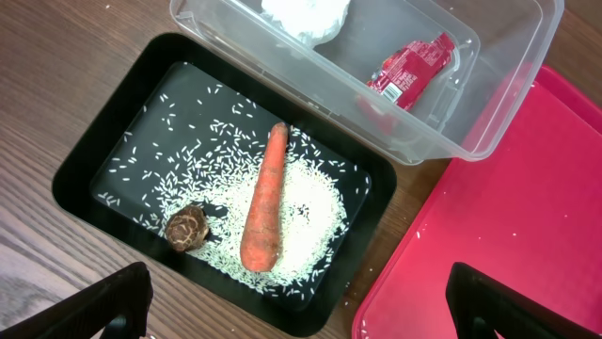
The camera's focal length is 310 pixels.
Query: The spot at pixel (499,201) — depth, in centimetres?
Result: around 35.8 centimetres
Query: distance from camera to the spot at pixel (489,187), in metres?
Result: around 0.358 metres
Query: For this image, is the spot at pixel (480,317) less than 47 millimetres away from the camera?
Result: no
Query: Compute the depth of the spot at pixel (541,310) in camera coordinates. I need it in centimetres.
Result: around 6.5 centimetres
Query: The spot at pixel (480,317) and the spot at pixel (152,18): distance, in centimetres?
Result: around 37.1 centimetres
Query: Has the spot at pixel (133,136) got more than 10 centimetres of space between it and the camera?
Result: yes
